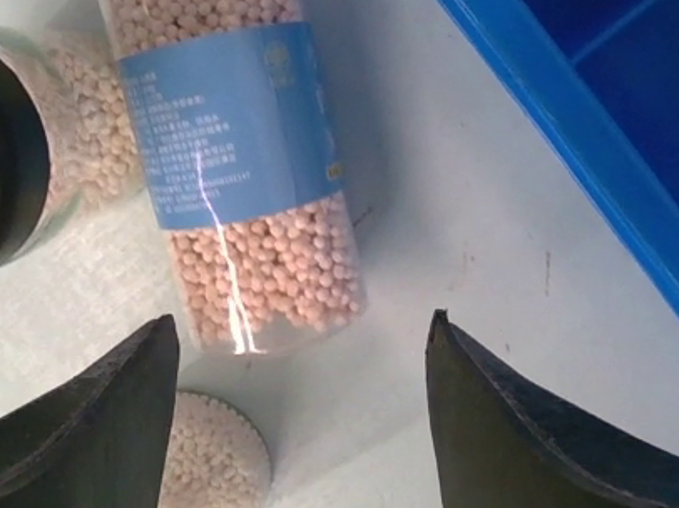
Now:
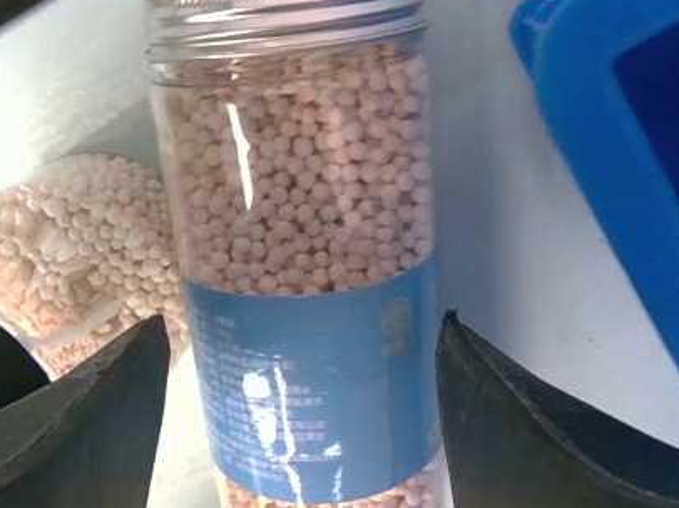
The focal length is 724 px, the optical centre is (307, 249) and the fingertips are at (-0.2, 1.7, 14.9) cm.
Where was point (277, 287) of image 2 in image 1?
[182, 36]
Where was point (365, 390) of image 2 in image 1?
[261, 112]
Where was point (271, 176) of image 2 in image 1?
out of view
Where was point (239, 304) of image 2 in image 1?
[156, 58]
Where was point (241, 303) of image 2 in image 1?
[157, 56]
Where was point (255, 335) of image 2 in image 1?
[171, 81]
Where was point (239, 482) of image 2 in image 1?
[177, 227]
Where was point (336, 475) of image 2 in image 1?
[250, 195]
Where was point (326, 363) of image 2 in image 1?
[227, 93]
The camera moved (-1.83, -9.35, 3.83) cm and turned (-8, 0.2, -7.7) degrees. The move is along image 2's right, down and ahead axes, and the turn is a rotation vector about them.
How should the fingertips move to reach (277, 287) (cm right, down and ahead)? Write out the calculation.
Same point in image 1: (182, 36)
Lens distortion: small
With the camera's turn undone = (182, 36) rotated by (8, -0.2, 7.7) degrees = (211, -95)
Parallax in y = -95 - 287 = -382 px
Pixels from centre = -95 - 249 = -344 px
Depth = (focal length * move down - pixels from centre * move ahead) / parallax = (724 * (-9.35) - (-344) * 3.83) / (-382) = (-6769.4 - (-1317.52)) / (-382) = -5451.88 / (-382) = 14.3 cm
Right of the camera = (x - centre x) * depth / focal length = (277 - 307) * 14.3 / 724 = -0.6 cm
Down from the camera = (y - centre y) * depth / focal length = (287 - 249) * 14.3 / 724 = 0.8 cm
Offset = (right, down, depth) - fingertips = (-0.6, 0.8, 14.3) - (-0.2, 1.7, 14.9) = (-0.4, -0.9, -0.6) cm
If I closed now, would that point be between the fingertips? maybe
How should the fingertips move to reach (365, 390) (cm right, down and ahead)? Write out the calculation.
Same point in image 1: (261, 112)
Lens distortion: small
With the camera's turn undone = (261, 112) rotated by (8, -0.2, 7.7) degrees = (283, -1)
Parallax in y = -1 - 390 = -391 px
Pixels from centre = -1 - 249 = -250 px
Depth = (focal length * move down - pixels from centre * move ahead) / parallax = (724 * (-9.35) - (-250) * 3.83) / (-391) = (-6769.4 - (-957.5)) / (-391) = -5811.9 / (-391) = 14.9 cm
Right of the camera = (x - centre x) * depth / focal length = (365 - 307) * 14.9 / 724 = 1.2 cm
Down from the camera = (y - centre y) * depth / focal length = (390 - 249) * 14.9 / 724 = 2.9 cm
Offset = (right, down, depth) - fingertips = (1.2, 2.9, 14.9) - (-0.2, 1.7, 14.9) = (1.4, 1.2, 0.0) cm
If I closed now, would that point be between the fingertips? yes
